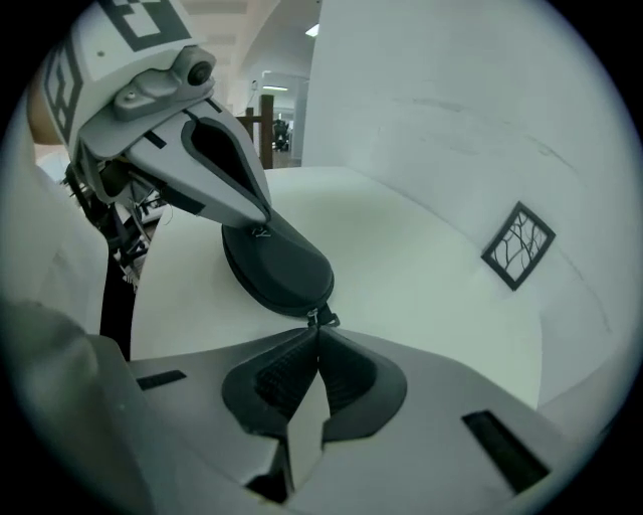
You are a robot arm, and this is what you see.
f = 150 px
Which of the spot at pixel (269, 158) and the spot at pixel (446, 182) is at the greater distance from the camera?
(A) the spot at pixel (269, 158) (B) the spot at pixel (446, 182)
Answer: (A) the spot at pixel (269, 158)
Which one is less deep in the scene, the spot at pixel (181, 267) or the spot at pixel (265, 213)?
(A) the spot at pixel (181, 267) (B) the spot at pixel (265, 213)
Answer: (B) the spot at pixel (265, 213)
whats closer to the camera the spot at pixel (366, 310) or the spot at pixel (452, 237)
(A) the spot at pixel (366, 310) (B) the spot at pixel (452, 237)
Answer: (A) the spot at pixel (366, 310)
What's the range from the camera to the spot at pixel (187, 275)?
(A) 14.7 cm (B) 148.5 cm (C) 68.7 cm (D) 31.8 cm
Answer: (A) 14.7 cm
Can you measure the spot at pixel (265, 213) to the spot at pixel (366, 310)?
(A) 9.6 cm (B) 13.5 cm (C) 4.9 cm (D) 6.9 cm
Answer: (B) 13.5 cm
